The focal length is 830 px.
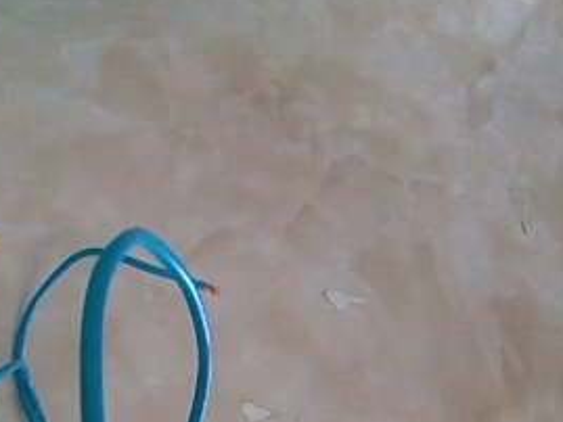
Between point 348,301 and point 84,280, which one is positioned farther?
point 348,301

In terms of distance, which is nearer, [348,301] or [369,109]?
[348,301]

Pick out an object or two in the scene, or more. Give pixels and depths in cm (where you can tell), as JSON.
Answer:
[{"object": "blue cable", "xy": [141, 241]}, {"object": "worktop", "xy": [409, 172], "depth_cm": 30.3}]

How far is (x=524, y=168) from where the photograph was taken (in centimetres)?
35.6

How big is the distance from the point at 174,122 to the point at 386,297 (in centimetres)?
8.7

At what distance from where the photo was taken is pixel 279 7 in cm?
29.4

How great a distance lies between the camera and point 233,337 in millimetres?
219

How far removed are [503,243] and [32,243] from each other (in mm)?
193

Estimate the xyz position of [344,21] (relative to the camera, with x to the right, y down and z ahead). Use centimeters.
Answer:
(2.2, -6.9, 31.6)

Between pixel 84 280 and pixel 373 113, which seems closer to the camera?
pixel 84 280

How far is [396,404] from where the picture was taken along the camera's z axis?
0.251 metres

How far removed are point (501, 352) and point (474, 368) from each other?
1.8 cm

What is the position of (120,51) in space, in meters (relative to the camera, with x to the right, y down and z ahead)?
(-0.046, -0.046, 0.236)

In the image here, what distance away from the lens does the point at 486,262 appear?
31.1 centimetres

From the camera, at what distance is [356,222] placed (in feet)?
0.896

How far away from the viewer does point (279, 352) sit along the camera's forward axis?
0.228m

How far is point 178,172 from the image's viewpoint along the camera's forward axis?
9.09 inches

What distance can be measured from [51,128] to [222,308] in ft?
0.216
